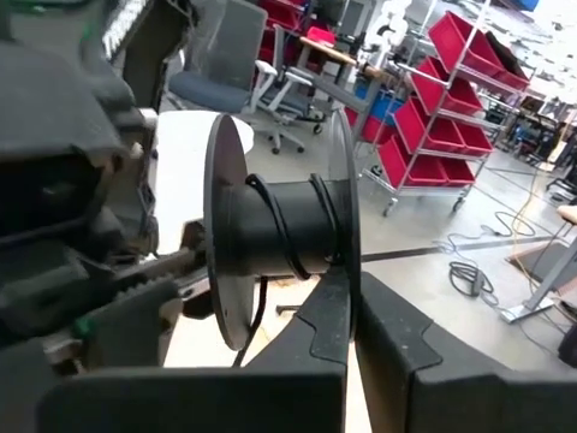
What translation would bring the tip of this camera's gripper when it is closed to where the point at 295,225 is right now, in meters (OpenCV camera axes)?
(-0.016, -0.016, 0.017)

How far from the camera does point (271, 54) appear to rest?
3598 millimetres

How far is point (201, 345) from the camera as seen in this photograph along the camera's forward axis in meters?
0.532

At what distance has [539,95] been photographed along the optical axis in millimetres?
5041

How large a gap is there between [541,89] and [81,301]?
6.085 metres

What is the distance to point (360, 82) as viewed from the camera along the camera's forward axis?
3.557 metres

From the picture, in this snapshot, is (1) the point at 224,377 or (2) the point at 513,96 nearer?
(1) the point at 224,377

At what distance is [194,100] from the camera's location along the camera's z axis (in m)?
2.650

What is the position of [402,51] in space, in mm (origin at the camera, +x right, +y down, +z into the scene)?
(958, -1391, 3202)

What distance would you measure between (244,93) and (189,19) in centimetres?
256.1

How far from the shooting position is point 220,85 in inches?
112.60

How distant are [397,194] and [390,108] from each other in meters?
0.745

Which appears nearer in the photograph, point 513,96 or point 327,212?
point 327,212

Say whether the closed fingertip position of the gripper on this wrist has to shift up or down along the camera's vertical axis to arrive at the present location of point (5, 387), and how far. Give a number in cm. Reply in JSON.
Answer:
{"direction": "down", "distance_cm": 2.1}

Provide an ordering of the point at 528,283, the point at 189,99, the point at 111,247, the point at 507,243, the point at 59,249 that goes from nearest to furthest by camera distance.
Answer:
the point at 59,249, the point at 111,247, the point at 189,99, the point at 528,283, the point at 507,243

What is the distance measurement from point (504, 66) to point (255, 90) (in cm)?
200.5

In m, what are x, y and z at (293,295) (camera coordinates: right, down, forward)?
(0.011, 0.138, 0.683)

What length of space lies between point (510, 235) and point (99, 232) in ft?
13.688

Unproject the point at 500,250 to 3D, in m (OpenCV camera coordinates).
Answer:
(1.865, 0.301, 3.279)

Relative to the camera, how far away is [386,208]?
10.621ft

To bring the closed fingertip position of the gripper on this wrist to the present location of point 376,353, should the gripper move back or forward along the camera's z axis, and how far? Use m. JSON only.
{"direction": "back", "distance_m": 0.032}

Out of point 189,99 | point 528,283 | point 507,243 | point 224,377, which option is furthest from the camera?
point 507,243

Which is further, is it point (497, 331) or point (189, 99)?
point (189, 99)

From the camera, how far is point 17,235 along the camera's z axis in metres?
0.114

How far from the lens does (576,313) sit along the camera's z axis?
2.574 metres

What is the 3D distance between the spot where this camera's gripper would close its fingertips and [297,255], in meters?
0.024

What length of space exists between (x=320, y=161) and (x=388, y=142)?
0.758 metres
